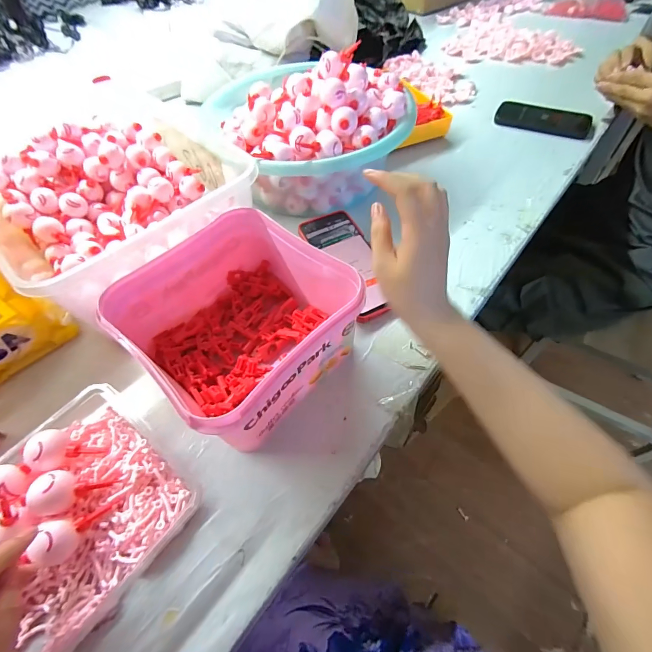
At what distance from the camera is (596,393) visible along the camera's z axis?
120.9 centimetres

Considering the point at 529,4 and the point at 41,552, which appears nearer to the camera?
the point at 41,552

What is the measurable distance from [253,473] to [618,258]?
2.459 ft

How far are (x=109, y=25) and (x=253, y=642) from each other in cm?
176.4

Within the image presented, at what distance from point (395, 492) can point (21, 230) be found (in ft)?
3.31

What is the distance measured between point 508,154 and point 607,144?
877 mm

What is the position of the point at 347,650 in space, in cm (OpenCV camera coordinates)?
(2.0, 30.3, 32.7)

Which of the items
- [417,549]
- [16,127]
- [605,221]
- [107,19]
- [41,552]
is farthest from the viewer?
[107,19]

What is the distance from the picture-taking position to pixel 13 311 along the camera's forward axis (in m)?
0.39

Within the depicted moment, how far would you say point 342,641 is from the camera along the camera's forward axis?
1.087 feet

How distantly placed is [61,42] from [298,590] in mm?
1597

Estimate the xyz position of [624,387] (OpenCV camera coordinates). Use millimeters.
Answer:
(964, 200, 1132)

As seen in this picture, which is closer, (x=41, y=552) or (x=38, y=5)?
(x=41, y=552)

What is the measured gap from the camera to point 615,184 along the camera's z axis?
71.7 centimetres

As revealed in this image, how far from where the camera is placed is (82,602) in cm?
28.0

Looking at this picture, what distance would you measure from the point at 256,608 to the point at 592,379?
1.34m

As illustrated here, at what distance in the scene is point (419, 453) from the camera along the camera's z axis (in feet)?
3.34

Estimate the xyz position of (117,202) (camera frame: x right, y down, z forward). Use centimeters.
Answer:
(-33.0, -19.6, 55.3)

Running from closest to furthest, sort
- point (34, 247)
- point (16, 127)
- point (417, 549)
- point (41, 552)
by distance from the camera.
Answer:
point (41, 552), point (34, 247), point (417, 549), point (16, 127)

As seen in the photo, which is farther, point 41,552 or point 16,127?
point 16,127

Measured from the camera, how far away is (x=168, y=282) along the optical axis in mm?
381

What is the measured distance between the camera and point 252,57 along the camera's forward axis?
71.6cm

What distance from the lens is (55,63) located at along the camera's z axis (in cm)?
106.5
